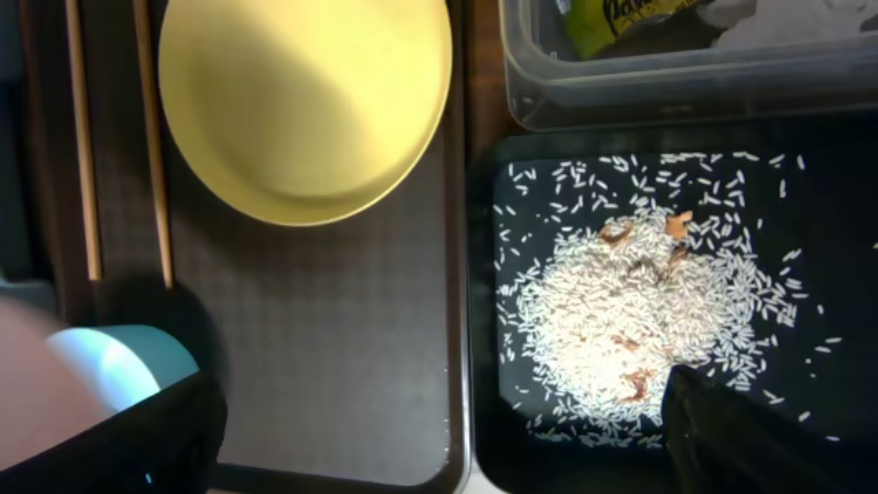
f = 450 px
Prompt: In the tool frame, what is the left/right and up/down move toward the round yellow plate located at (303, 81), in inches?
Response: 3.3 inches left, 1.9 inches up

Prompt: What left-right shift would put the TCP in line with the black tray located at (830, 207), in inches?
Response: 7.7 inches right

Prompt: In gripper-forward terms, how far away is the black tray located at (830, 207) from the tips, in inches?
Response: approximately 5.4 inches

Prompt: Would the gripper still be short of the round yellow plate after advancing 14 inches in the direction it points? Return a boolean.
Response: false

